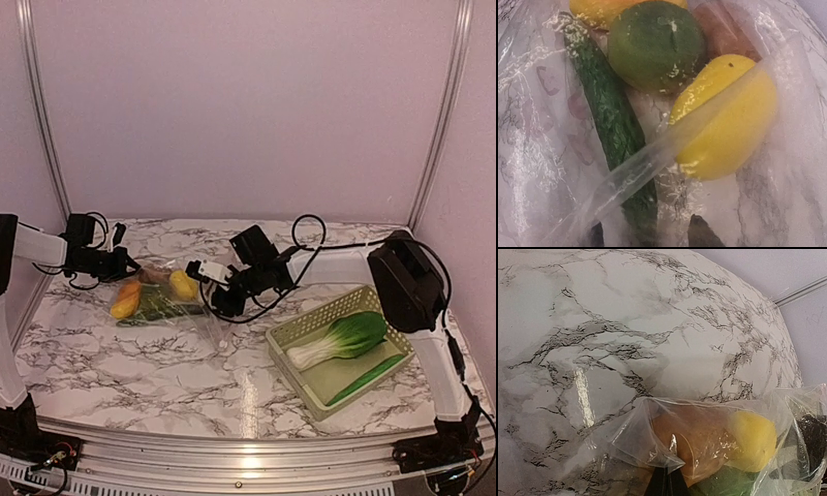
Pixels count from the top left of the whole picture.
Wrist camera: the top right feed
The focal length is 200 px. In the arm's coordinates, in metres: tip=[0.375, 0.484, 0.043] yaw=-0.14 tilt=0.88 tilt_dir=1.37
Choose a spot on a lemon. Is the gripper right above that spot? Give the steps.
Lemon: pixel (727, 117)
Where the gripper would land: (639, 225)
Error right in the image ≈ 0.042 m
Error up in the image ≈ 0.052 m
Image right, in the arm's axes = (cos(yaw), sin(yaw)) = (cos(-0.14), sin(-0.14)) = (0.990, -0.140)
Image up, in the arm's axes = (-sin(yaw), cos(yaw)) = (0.140, 0.990)
Move = error right * image right + error up * image up = 0.042 * (0.990, -0.140) + 0.052 * (0.140, 0.990) = (0.049, 0.046) m
Goal = tip + move = (0.375, 0.484) + (0.049, 0.046) = (0.424, 0.530) m
Length of the move = sqrt(0.049^2 + 0.046^2) = 0.067 m
Lined up (within 0.02 m)? 0.067 >= 0.02, so no
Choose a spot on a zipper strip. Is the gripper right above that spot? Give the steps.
Zipper strip: pixel (635, 169)
Where the gripper would land: (639, 225)
Error right in the image ≈ -0.003 m
Error up in the image ≈ 0.037 m
Image right, in the arm's axes = (cos(yaw), sin(yaw)) = (cos(-0.14), sin(-0.14)) = (0.990, -0.140)
Image up, in the arm's axes = (-sin(yaw), cos(yaw)) = (0.140, 0.990)
Move = error right * image right + error up * image up = -0.003 * (0.990, -0.140) + 0.037 * (0.140, 0.990) = (0.002, 0.037) m
Goal = tip + move = (0.375, 0.484) + (0.002, 0.037) = (0.377, 0.521) m
Length of the move = sqrt(0.002^2 + 0.037^2) = 0.037 m
Lined up (within 0.02 m)? 0.037 >= 0.02, so no
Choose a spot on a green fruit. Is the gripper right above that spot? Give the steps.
Green fruit: pixel (655, 45)
Where the gripper would land: (639, 225)
Error right in the image ≈ 0.007 m
Error up in the image ≈ 0.106 m
Image right, in the arm's axes = (cos(yaw), sin(yaw)) = (cos(-0.14), sin(-0.14)) = (0.990, -0.140)
Image up, in the arm's axes = (-sin(yaw), cos(yaw)) = (0.140, 0.990)
Move = error right * image right + error up * image up = 0.007 * (0.990, -0.140) + 0.106 * (0.140, 0.990) = (0.022, 0.104) m
Goal = tip + move = (0.375, 0.484) + (0.022, 0.104) = (0.397, 0.588) m
Length of the move = sqrt(0.022^2 + 0.104^2) = 0.106 m
Lined up (within 0.02 m)? 0.106 >= 0.02, so no
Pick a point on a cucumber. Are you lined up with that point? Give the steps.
Cucumber: pixel (606, 117)
Where the gripper would land: (639, 225)
Error right in the image ≈ -0.023 m
Error up in the image ≈ 0.068 m
Image right, in the arm's axes = (cos(yaw), sin(yaw)) = (cos(-0.14), sin(-0.14)) = (0.990, -0.140)
Image up, in the arm's axes = (-sin(yaw), cos(yaw)) = (0.140, 0.990)
Move = error right * image right + error up * image up = -0.023 * (0.990, -0.140) + 0.068 * (0.140, 0.990) = (-0.013, 0.071) m
Goal = tip + move = (0.375, 0.484) + (-0.013, 0.071) = (0.362, 0.555) m
Length of the move = sqrt((-0.013)^2 + 0.071^2) = 0.072 m
Lined up (within 0.02 m)? 0.072 >= 0.02, so no
